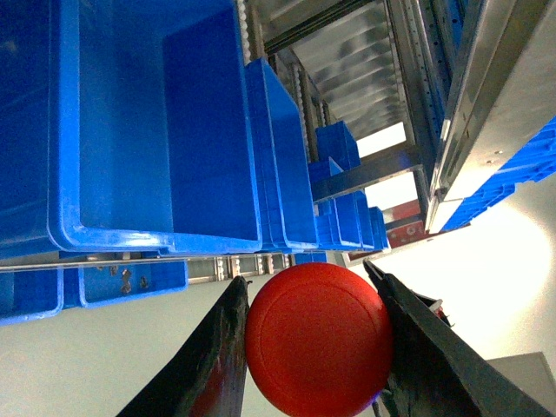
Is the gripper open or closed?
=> It looks partly open, with its dark fingers apart.
camera-to-surface at 109,43 minus camera-to-red button at 317,339?
=> Approximately 47.6 centimetres.
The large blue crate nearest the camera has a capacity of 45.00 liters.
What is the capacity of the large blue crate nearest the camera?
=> Its capacity is 45.00 liters.
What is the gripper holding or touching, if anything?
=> It appears to be holding a round red object between its dark fingers.
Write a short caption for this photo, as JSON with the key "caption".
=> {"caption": "A round red object by a dark gripper, with blue plastic crates on metal shelving"}
